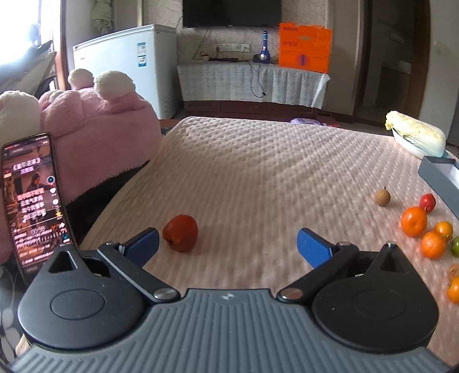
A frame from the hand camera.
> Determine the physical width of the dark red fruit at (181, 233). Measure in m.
0.036
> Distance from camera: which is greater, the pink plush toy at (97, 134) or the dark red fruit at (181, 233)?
pink plush toy
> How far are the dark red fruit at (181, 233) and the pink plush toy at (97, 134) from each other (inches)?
6.5
